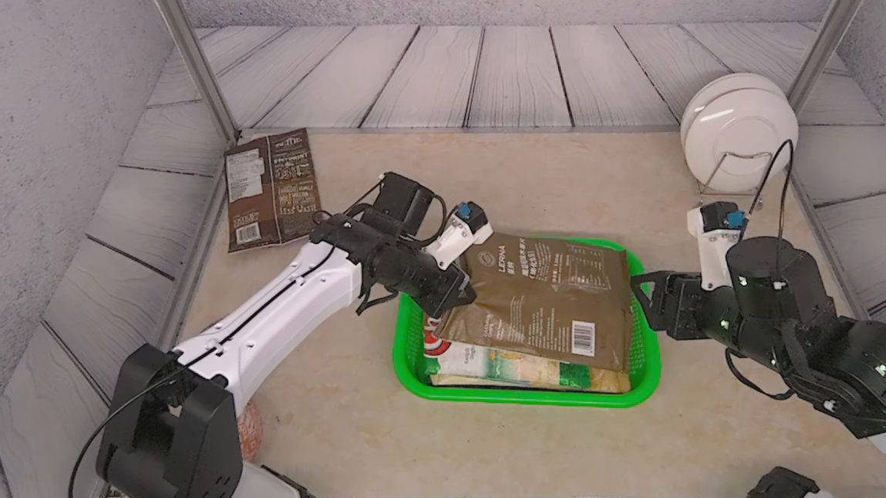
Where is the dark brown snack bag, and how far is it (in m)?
(276, 166), 1.155 m
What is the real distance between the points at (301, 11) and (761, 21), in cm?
84.6
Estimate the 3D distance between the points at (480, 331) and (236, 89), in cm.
73.5
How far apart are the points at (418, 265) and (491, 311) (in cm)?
16.3
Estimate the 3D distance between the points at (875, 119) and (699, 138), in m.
0.281
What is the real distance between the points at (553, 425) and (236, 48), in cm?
87.8
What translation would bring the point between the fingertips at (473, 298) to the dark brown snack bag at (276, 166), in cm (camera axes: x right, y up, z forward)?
-39.2, 19.0, 34.0
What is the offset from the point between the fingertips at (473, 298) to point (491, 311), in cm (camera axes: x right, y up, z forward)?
2.6, -1.7, -0.4
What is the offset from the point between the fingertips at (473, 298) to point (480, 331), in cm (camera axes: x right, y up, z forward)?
1.0, -4.4, -0.4
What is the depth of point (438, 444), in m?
0.833
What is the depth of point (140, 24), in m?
0.960
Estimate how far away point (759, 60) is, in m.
1.140
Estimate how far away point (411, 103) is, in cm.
121.8
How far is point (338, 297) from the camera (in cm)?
56.3
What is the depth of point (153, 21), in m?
1.007
